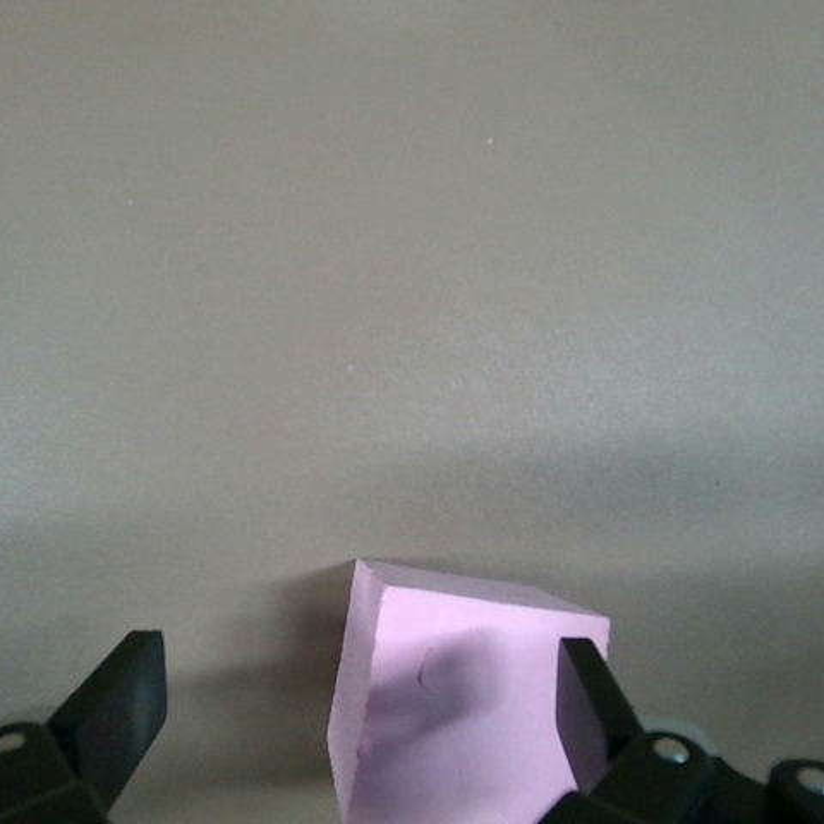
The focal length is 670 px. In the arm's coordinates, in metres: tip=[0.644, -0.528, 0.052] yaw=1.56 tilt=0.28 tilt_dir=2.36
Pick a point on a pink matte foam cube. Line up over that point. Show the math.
Pink matte foam cube: at (442, 720)
Where the gripper would land: (360, 667)
Offset right in the image ≈ 0.019 m
Offset up in the image ≈ -0.013 m
Image right, in the arm's axes = (cos(yaw), sin(yaw)) = (cos(1.56), sin(1.56)) = (0.011, 1.000)
Image up, in the arm's axes = (-sin(yaw), cos(yaw)) = (-1.000, 0.011)
Move = offset right * image right + offset up * image up = 0.019 * (0.011, 1.000) + (-0.013) * (-1.000, 0.011) = (0.013, 0.019) m
Goal = tip + move = (0.644, -0.528) + (0.013, 0.019) = (0.657, -0.509) m
Length of the move = sqrt(0.013^2 + 0.019^2) = 0.023 m
Already lined up (within 0.02 m)? 0.023 >= 0.02, so no
